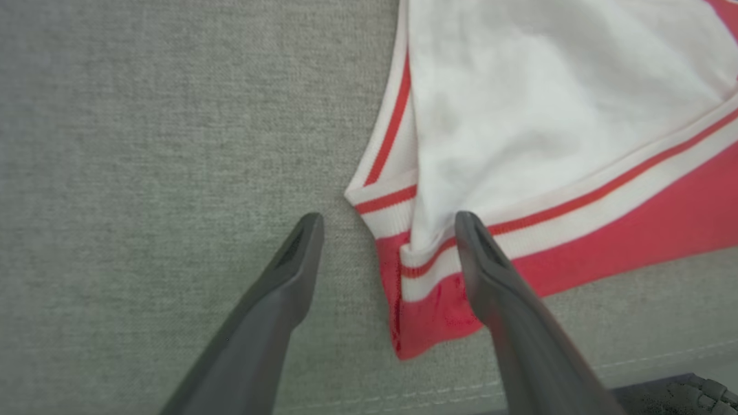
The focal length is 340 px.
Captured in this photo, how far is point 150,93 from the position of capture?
10.1cm

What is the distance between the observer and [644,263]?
126 mm

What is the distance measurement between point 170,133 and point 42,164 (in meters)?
0.04

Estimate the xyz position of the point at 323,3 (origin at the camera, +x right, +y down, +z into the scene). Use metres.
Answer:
(-0.015, -0.068, 0.110)

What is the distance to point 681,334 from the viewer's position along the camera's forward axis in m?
0.13

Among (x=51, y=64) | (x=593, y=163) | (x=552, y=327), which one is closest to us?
(x=552, y=327)

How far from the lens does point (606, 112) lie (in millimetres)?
120

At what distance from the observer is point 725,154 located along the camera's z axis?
126mm

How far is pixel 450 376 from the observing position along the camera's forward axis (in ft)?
0.38

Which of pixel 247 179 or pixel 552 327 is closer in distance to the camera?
pixel 552 327

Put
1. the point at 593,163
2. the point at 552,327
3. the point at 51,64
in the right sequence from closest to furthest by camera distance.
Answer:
the point at 552,327 < the point at 51,64 < the point at 593,163

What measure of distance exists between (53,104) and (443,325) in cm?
13.9

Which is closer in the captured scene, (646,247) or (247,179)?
(247,179)

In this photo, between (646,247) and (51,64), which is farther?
(646,247)

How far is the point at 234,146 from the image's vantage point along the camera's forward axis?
0.339ft

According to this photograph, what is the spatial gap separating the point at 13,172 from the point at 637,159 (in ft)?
0.68

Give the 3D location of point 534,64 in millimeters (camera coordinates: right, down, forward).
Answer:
(58, -51, 115)

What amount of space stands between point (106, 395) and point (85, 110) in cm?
8.6

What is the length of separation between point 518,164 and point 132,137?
124 mm

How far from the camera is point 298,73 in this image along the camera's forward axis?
0.11 meters

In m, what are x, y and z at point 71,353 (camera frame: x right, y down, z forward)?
(-0.088, 0.043, 0.098)

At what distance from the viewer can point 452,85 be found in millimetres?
113

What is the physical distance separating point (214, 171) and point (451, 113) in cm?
7.8
